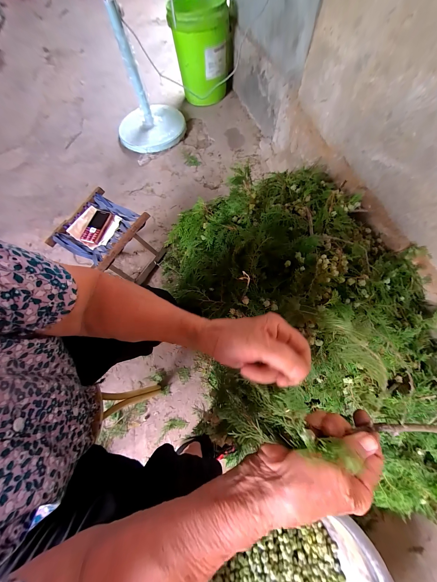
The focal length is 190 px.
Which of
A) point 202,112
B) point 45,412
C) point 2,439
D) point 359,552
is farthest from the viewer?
point 202,112

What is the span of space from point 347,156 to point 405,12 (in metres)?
0.279

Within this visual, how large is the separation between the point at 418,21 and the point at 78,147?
127.2cm

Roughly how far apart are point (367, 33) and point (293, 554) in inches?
52.65

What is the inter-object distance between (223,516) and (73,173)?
1321 mm

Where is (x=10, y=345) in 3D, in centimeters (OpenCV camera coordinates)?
(-21.8, 5.8, 20.5)

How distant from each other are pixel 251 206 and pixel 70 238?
563 millimetres

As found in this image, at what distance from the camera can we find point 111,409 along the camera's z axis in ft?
1.490

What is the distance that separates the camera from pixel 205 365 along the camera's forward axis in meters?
0.690

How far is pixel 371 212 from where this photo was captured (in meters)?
0.592

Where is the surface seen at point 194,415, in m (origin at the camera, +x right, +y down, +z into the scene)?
(-0.079, 0.403, 0.632)

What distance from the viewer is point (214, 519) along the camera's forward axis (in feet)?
0.551

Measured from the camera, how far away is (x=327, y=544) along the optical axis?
0.498 meters

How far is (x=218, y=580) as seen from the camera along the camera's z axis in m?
0.471

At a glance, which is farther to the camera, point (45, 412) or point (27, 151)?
point (27, 151)

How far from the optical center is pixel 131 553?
0.555 feet

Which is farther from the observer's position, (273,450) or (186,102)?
(186,102)

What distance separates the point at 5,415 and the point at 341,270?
56.0 centimetres

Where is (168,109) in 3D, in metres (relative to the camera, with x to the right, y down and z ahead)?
(-0.281, -1.019, 1.089)

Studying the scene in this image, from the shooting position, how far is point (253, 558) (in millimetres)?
474

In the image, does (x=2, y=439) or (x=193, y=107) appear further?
(x=193, y=107)

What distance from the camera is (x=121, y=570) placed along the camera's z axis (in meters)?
0.163

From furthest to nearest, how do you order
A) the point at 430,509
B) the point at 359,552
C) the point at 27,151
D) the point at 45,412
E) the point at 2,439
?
the point at 27,151, the point at 430,509, the point at 359,552, the point at 45,412, the point at 2,439
